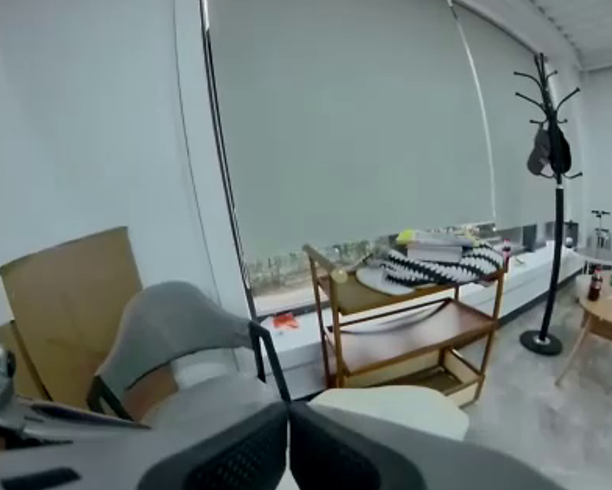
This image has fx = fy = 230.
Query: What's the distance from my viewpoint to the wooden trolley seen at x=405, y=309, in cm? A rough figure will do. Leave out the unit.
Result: 102
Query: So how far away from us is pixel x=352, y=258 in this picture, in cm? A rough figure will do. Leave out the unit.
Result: 124
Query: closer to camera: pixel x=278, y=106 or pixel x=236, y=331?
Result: pixel x=236, y=331
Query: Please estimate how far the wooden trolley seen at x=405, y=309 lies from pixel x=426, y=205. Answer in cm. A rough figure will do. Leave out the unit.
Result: 64
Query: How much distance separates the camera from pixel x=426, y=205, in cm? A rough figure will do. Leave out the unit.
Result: 131
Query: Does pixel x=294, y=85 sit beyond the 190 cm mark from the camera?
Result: no
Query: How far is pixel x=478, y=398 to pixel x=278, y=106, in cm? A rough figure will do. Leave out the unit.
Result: 169
